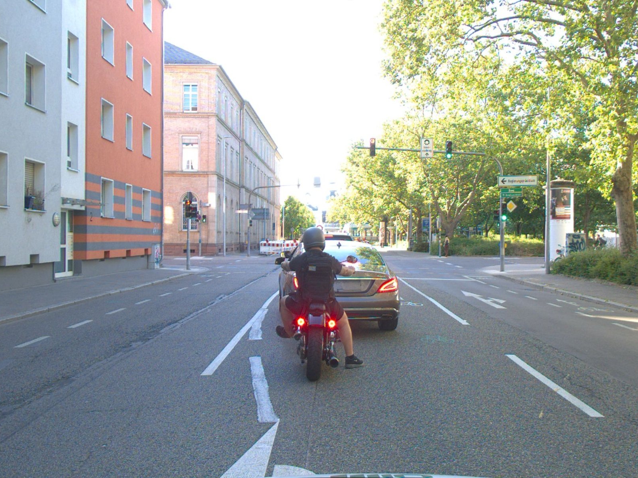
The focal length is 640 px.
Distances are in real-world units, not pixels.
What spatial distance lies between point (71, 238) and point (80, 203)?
1.42 m

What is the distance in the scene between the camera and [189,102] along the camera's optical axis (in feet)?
160

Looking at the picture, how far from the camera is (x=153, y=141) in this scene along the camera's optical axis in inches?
1178

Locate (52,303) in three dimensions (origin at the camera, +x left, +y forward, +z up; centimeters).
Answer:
(605, 1493, -139)

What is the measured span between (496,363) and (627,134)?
14.6m

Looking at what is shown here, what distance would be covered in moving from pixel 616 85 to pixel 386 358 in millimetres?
13464

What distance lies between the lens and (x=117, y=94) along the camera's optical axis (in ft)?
82.3

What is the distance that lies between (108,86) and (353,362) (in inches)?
775

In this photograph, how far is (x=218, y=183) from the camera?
4965 cm

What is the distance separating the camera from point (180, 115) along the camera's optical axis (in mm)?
48494

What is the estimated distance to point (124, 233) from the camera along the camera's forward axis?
26081 millimetres

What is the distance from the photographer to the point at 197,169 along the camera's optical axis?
4893cm

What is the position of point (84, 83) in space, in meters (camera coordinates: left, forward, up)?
(7.89, 22.04, 4.99)

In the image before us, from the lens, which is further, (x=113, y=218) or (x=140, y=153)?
(x=140, y=153)

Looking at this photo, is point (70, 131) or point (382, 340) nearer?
point (382, 340)

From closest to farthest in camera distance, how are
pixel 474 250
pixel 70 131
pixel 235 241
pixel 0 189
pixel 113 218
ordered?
pixel 0 189, pixel 70 131, pixel 113 218, pixel 474 250, pixel 235 241

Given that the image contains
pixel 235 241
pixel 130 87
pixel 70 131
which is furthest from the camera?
pixel 235 241

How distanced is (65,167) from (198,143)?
93.8 feet

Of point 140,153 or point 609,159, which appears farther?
point 140,153

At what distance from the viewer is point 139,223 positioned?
2799cm

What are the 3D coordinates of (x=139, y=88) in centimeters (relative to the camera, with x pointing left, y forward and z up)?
(767, 2792, 614)

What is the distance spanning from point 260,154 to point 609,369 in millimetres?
68940

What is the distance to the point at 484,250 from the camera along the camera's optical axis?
52221 mm
